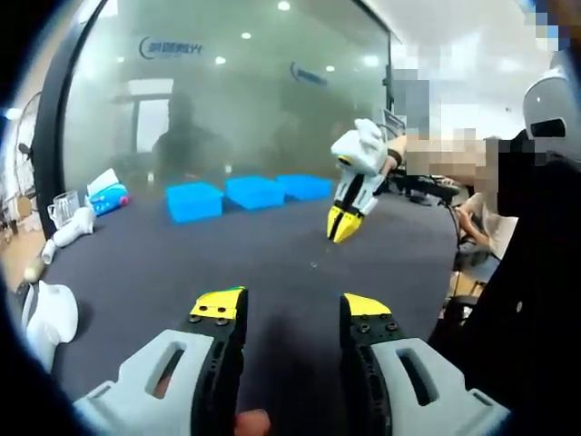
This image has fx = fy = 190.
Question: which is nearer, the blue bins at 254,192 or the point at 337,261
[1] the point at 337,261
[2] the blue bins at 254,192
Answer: [1] the point at 337,261

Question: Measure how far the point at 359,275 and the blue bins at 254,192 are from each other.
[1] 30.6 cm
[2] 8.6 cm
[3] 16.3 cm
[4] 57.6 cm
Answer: [1] 30.6 cm

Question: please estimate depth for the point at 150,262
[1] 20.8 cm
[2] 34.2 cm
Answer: [1] 20.8 cm

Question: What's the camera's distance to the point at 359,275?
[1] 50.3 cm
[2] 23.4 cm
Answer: [2] 23.4 cm

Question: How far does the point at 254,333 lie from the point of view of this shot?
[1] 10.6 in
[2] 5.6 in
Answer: [2] 5.6 in

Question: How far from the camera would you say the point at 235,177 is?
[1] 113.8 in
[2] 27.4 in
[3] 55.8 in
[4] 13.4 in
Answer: [2] 27.4 in

